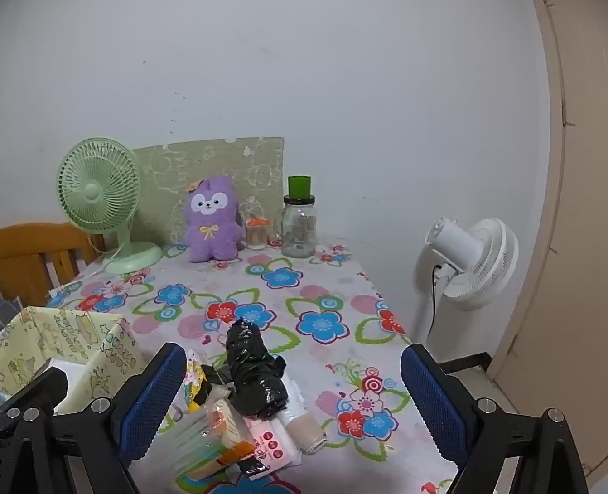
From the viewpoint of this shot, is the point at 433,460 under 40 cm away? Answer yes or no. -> Yes.
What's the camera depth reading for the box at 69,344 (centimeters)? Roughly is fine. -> Approx. 25 cm.
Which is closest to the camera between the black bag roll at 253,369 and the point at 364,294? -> The black bag roll at 253,369.
